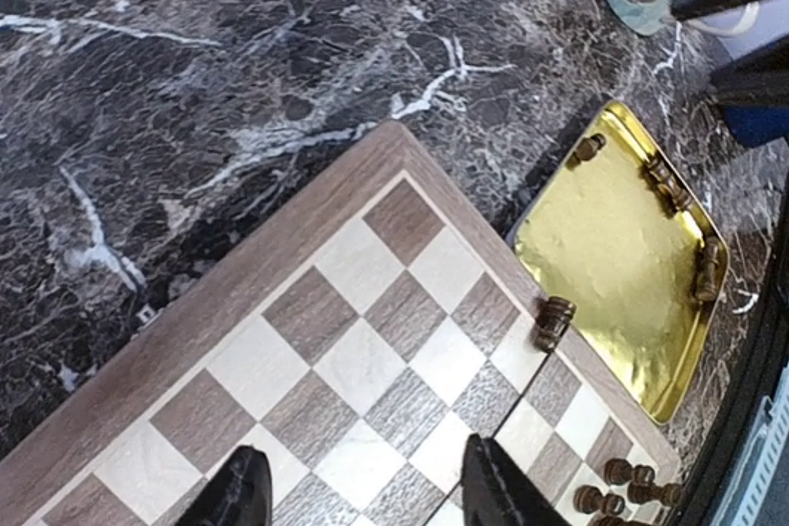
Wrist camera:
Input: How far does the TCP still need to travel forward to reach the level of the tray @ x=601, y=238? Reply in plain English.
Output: 209 millimetres.
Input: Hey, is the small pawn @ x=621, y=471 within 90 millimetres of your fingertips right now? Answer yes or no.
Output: No
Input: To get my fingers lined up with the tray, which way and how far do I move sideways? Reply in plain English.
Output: Just about 157 millimetres right.
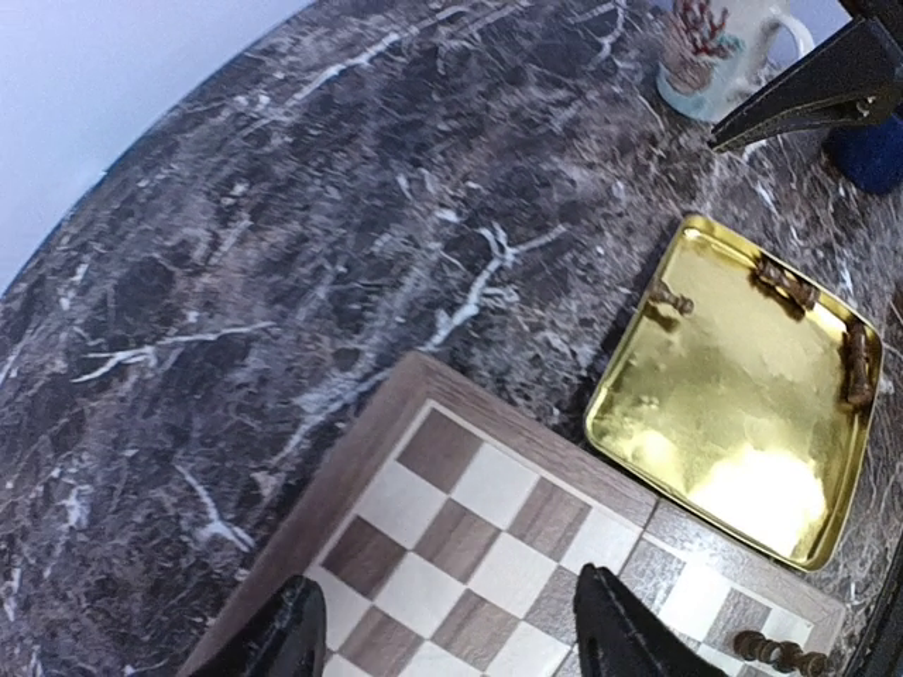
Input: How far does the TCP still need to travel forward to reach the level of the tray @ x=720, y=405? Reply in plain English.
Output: 146 millimetres.
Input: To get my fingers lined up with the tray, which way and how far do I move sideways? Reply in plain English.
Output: Just about 157 millimetres right.
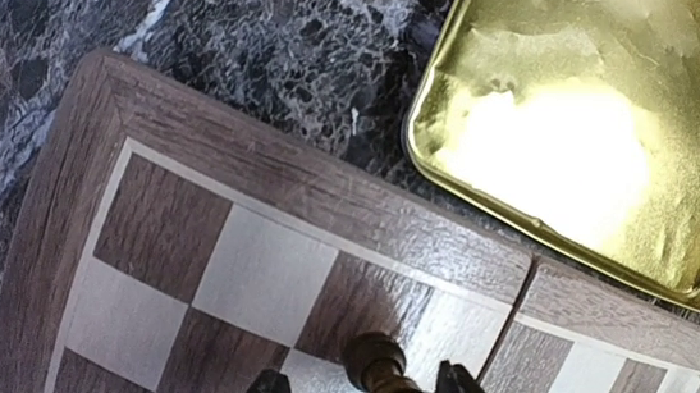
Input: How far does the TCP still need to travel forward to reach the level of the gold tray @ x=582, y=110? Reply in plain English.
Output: 84 millimetres.
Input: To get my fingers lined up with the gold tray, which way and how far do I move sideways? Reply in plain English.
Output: Just about 84 millimetres right.
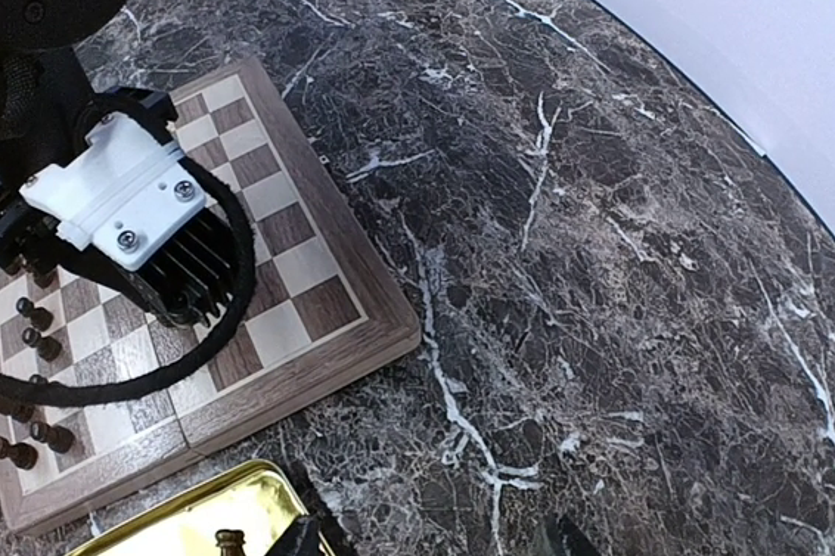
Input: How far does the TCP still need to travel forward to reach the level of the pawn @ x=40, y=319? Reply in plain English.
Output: 162 millimetres.
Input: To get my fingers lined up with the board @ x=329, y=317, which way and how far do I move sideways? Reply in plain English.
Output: Just about 55 millimetres left.
